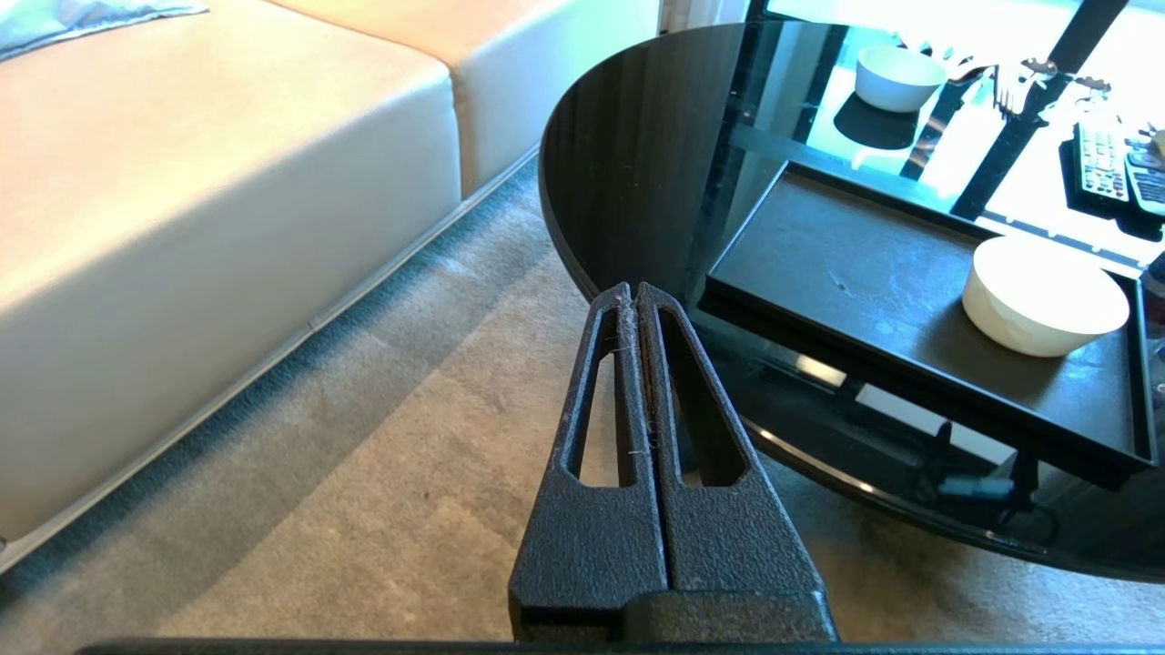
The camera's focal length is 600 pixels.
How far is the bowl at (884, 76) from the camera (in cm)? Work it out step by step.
Real size ≈ 10.3 cm
Edges: (857, 70), (935, 89)
Apparent size = √((935 - 857)² + (89 - 70)²) = 80 px
Distance from the camera = focal length · real size / apparent size = 600 · 10.3 / 80 = 77.2 cm
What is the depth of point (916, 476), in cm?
42.3
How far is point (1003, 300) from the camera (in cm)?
48.5
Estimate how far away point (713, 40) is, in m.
0.947
